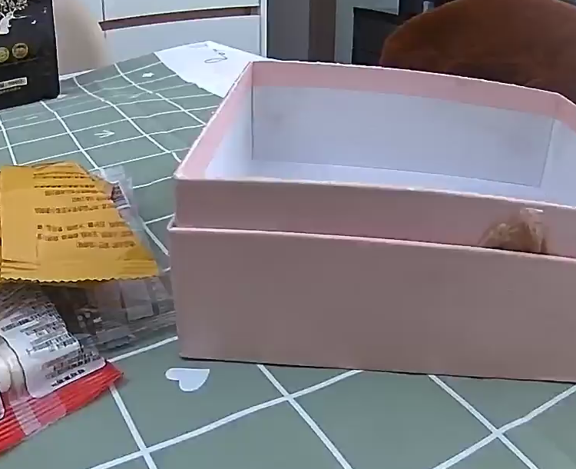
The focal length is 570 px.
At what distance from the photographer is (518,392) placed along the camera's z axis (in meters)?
0.19

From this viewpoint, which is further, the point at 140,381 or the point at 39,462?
the point at 140,381

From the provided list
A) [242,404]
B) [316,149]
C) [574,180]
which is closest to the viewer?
[242,404]

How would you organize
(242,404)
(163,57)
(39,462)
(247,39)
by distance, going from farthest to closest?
(247,39) > (163,57) > (242,404) > (39,462)

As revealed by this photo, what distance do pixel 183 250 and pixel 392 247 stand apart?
0.06 metres

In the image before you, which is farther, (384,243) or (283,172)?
(283,172)

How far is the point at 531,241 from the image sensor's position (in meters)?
0.17

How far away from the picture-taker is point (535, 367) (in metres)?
0.19

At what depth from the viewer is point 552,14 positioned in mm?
864

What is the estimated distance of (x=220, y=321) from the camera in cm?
18.8

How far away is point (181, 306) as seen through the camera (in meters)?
0.19

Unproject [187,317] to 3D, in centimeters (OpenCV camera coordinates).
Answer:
(-3.4, 2.8, 18.8)

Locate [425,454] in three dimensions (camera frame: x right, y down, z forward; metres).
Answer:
(0.043, 0.065, 0.161)

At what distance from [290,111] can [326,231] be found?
0.19m

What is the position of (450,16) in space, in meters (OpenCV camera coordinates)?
(0.307, -0.426, 1.014)

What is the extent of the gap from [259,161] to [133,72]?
13.77 inches

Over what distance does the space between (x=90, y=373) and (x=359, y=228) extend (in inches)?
4.02

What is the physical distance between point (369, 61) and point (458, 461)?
7.603 feet

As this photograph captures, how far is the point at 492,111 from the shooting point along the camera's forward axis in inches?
13.36

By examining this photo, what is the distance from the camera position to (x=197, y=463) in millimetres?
156

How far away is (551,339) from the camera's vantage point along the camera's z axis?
0.18 metres

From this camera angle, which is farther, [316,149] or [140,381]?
[316,149]
